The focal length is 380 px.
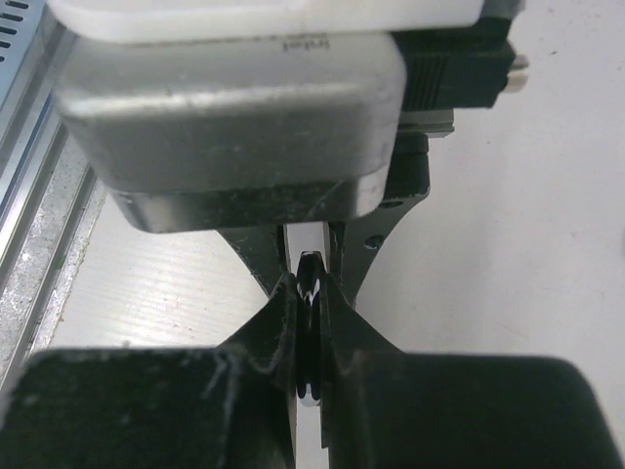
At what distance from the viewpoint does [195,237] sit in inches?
9.51

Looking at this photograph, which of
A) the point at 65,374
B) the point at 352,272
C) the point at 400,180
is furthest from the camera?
the point at 352,272

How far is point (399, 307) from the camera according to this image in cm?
23.8

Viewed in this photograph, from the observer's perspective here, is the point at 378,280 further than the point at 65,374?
Yes

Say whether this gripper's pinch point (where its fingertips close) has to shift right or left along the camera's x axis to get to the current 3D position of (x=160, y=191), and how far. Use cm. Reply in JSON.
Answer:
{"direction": "left", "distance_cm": 1.9}

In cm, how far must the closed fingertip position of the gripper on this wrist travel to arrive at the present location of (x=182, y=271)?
12.0

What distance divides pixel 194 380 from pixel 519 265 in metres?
0.255

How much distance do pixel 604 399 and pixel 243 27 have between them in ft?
0.961

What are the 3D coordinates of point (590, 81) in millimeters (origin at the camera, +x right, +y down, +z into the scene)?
(198, -111, 269)

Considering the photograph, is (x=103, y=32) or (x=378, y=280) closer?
(x=103, y=32)

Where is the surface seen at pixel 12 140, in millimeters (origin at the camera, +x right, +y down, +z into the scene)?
(-202, -65, 252)

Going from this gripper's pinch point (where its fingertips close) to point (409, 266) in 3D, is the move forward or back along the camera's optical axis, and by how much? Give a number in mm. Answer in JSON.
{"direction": "forward", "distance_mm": 93}

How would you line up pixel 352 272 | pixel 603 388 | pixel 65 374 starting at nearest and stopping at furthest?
pixel 65 374 < pixel 352 272 < pixel 603 388

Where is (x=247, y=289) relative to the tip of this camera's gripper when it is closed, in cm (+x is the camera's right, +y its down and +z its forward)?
(-4.0, 1.5, 8.8)

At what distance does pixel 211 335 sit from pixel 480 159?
210mm

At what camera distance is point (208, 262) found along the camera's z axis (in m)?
0.239

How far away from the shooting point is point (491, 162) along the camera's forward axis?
0.256m

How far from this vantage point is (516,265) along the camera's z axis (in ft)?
0.801

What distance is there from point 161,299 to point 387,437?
0.229 m

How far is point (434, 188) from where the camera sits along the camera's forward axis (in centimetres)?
25.2

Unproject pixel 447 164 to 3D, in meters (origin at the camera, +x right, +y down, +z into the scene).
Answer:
(0.090, -0.049, 0.255)

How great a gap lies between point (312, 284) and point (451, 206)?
151 mm

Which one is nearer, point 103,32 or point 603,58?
point 103,32

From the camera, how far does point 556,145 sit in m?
0.260

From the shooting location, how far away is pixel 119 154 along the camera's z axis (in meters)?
0.045

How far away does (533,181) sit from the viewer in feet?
0.836
